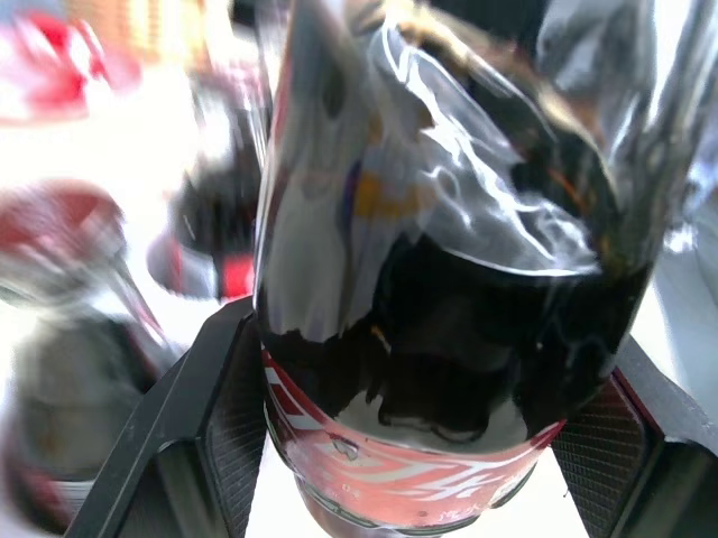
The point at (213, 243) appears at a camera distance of 192 millimetres.
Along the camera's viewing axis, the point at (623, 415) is 62 millimetres out.
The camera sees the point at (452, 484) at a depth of 64 millimetres.
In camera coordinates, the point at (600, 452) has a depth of 66 millimetres.
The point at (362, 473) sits 64 millimetres from the camera.
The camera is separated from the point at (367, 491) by 67 millimetres.
